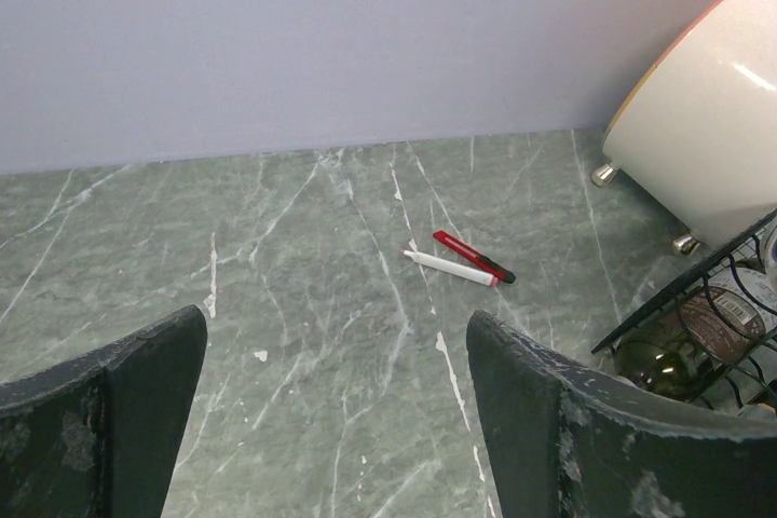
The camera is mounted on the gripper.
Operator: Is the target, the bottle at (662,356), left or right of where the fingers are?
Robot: right
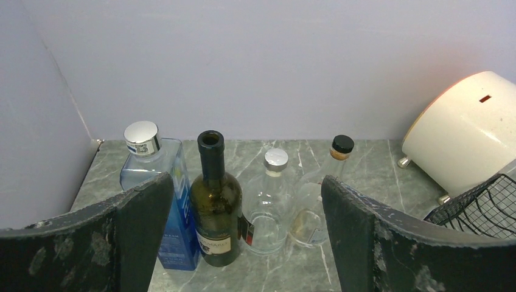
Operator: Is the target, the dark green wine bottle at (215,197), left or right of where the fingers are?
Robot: left
